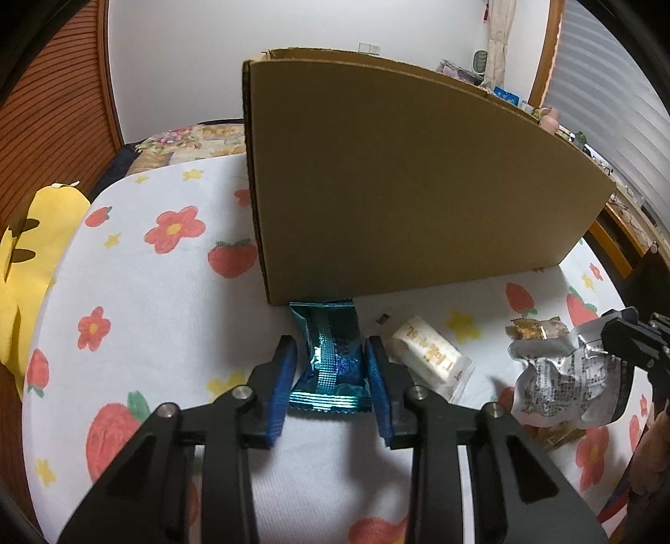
Which is the closer of the two, the spot at pixel [246, 190] or the spot at pixel [336, 211]?
Answer:
The spot at pixel [336, 211].
depth of the spot at pixel [374, 473]
Report lengths in inches.
Answer:
3.7 inches.
In three-dimensional space, how far apart are the spot at pixel [305, 296] and the spot at pixel [336, 211]? Report lengths in inches.
Answer:
2.4 inches.
Under 5 inches from the camera, the spot at pixel [461, 85]?
Answer:
No.
Straight-line distance, the spot at pixel [446, 122] to the spot at pixel [461, 85]? Report lengths in inches.
Answer:
11.7 inches.
